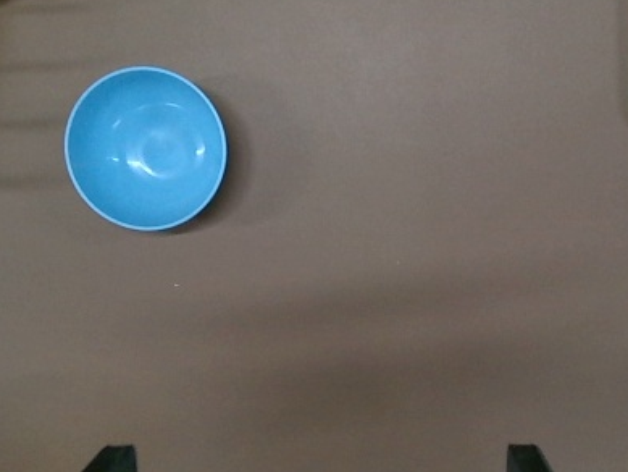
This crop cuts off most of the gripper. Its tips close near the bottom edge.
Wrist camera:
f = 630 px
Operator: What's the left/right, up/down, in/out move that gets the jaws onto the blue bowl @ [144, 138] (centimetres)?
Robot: It needs 18 cm to the left, 10 cm up and 39 cm forward.
